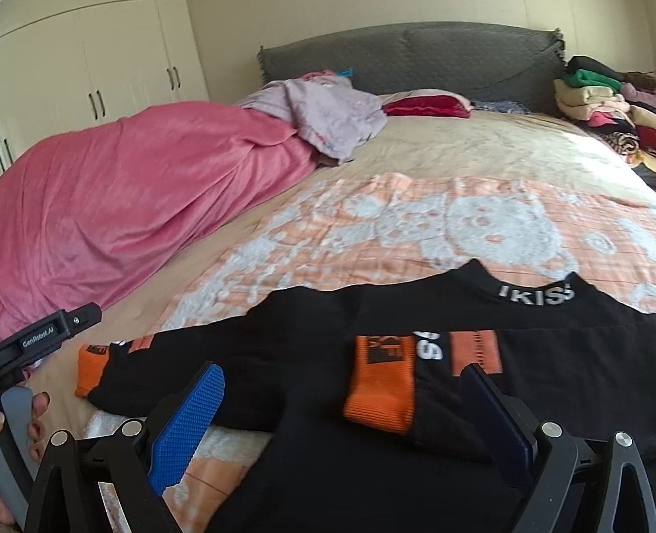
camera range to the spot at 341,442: 184 millimetres
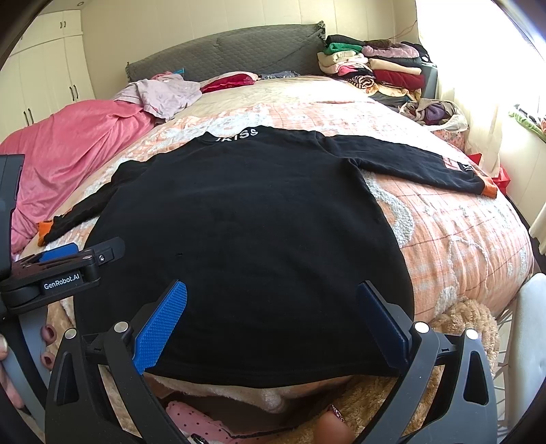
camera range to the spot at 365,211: 229 millimetres
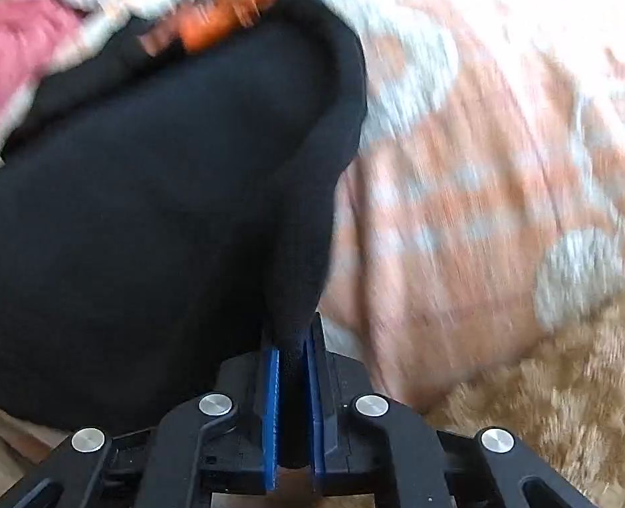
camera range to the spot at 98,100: 280 millimetres
